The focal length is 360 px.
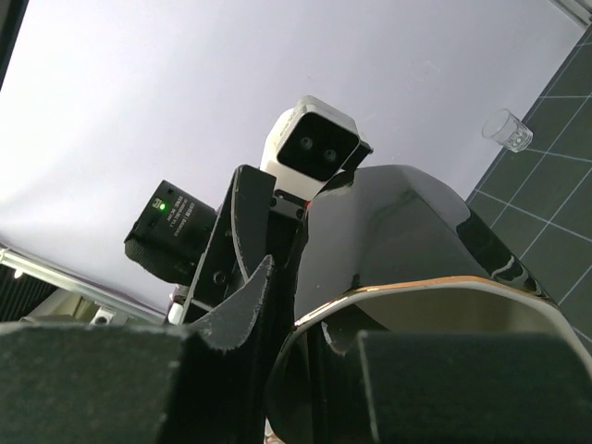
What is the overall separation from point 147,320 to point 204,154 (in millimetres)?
415

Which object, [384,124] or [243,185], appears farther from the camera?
[384,124]

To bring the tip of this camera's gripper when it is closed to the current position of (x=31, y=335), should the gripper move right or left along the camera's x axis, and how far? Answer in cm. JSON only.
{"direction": "left", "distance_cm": 2.2}

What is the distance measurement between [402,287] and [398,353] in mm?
58

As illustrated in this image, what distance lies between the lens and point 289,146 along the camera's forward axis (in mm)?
230

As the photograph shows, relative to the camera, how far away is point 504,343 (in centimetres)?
3.4

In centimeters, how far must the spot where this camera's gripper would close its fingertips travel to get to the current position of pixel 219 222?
6.3

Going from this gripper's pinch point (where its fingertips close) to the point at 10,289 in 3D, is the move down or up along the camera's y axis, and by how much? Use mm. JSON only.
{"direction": "down", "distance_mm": 265}

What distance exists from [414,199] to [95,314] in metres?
0.93

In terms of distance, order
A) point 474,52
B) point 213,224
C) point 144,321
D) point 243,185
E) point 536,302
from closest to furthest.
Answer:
point 536,302
point 243,185
point 213,224
point 474,52
point 144,321

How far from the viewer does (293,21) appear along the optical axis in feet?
2.30

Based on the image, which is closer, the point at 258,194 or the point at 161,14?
the point at 258,194

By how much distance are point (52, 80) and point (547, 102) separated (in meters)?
0.97

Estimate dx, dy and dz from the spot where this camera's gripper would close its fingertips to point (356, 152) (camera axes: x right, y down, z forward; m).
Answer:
(0.041, -0.063, 0.086)

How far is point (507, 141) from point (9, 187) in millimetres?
1038

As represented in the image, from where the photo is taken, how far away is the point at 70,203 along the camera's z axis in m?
0.79

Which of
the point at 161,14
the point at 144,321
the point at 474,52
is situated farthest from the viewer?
the point at 144,321

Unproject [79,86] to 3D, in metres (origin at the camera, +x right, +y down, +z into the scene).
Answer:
(-0.437, -0.270, 0.717)

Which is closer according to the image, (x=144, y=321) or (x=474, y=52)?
(x=474, y=52)

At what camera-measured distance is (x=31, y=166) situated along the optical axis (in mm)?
760

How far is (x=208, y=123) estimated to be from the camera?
0.75 meters

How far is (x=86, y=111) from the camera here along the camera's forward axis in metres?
0.73

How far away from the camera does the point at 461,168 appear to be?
0.81 metres

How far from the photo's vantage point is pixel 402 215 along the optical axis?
4.66 inches

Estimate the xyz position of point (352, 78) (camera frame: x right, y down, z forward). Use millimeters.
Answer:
(114, -294, 740)

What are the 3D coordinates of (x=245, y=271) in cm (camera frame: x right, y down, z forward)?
(-2.3, 2.2, 16.2)

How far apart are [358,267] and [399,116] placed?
738 millimetres
